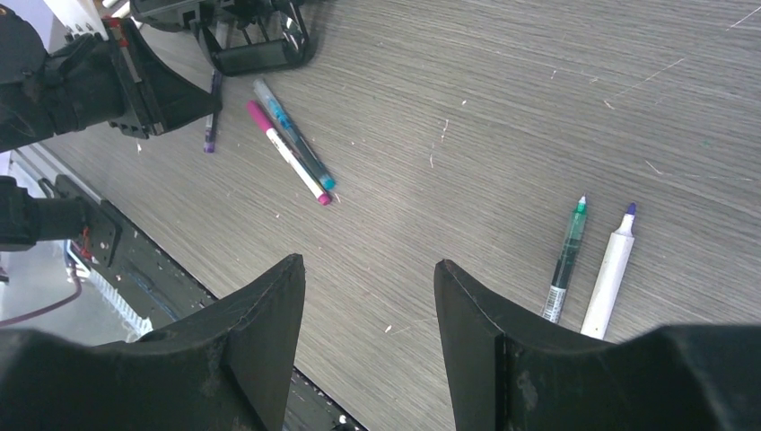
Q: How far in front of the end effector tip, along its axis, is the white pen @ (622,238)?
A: Estimated 0.061 metres.
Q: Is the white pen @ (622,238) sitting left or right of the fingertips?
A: It's right for the white pen @ (622,238).
